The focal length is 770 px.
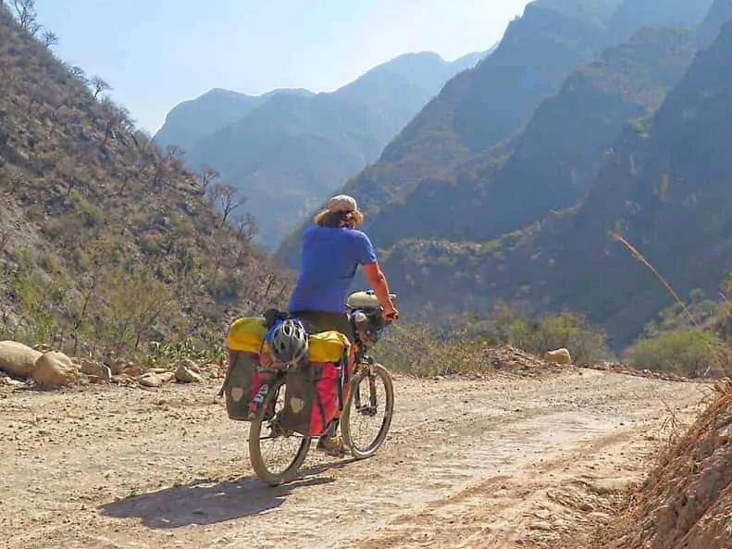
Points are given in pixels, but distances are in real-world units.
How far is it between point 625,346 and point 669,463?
63.4 metres

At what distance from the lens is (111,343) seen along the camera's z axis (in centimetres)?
1277

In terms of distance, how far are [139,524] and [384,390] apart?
2.75m

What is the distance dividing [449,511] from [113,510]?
183 centimetres

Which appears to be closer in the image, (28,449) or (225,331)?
(28,449)

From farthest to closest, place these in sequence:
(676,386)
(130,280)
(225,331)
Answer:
(225,331), (130,280), (676,386)

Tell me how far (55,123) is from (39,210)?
8.49 metres

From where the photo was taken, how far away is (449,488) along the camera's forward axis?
16.0 feet

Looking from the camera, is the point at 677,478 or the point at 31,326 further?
the point at 31,326

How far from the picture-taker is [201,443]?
6.08 metres

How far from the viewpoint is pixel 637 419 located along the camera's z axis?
26.0 feet

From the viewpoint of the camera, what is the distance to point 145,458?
5.54 m

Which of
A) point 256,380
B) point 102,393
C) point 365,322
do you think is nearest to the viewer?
point 256,380

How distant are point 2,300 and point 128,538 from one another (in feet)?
69.9

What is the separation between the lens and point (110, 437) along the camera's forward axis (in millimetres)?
6144

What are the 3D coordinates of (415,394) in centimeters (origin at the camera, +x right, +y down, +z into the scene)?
(61, 145, 932)

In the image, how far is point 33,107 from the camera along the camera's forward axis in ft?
121

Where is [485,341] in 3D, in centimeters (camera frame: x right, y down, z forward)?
(246, 137, 1575)

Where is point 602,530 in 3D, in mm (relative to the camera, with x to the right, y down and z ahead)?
(1158, 1248, 3714)

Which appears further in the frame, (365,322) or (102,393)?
(102,393)

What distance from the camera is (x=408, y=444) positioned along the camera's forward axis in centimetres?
630

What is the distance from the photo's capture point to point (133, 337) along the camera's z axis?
1362 cm

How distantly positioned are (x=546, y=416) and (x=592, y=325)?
63.0 meters
